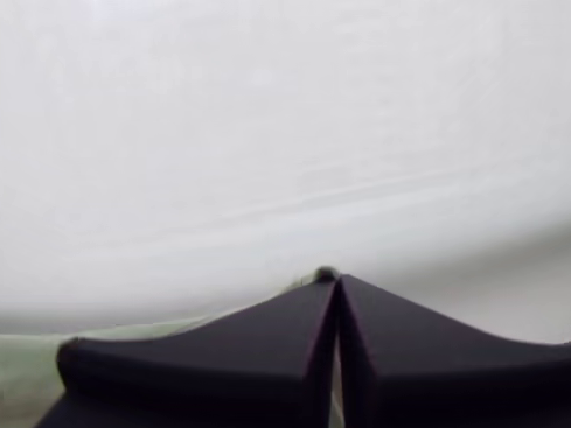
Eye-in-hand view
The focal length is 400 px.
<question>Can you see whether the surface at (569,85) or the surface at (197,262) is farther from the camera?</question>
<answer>surface at (197,262)</answer>
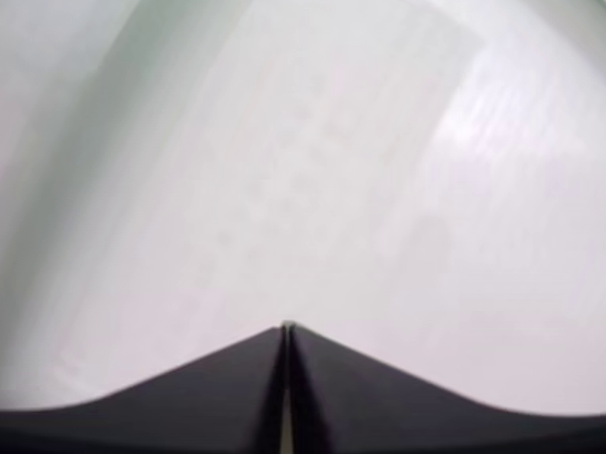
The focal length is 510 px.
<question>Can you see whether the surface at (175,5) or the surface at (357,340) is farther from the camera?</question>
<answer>surface at (357,340)</answer>
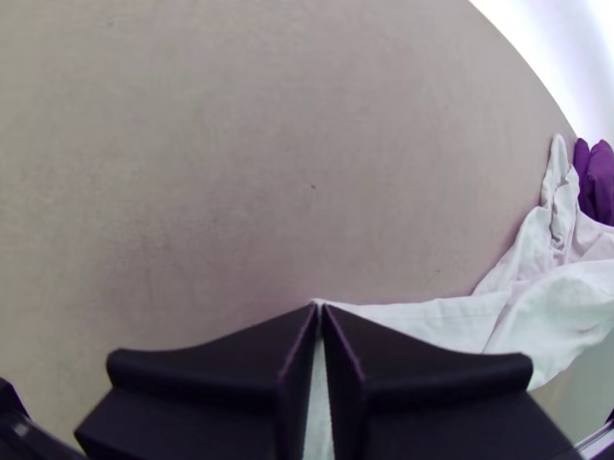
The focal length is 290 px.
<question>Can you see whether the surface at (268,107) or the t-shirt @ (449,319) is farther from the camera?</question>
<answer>t-shirt @ (449,319)</answer>
